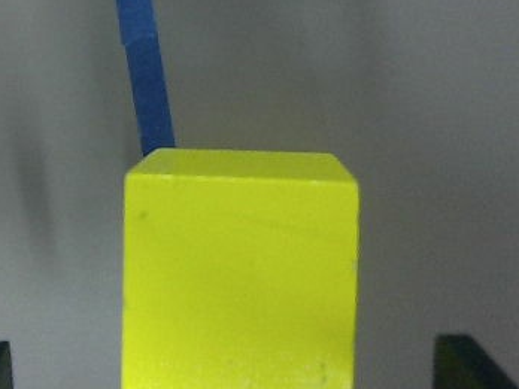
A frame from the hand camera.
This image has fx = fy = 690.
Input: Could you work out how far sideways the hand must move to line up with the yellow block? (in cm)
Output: Should be 0.4 cm to the right.
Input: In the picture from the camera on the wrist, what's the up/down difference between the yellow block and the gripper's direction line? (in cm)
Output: About 3.1 cm up.
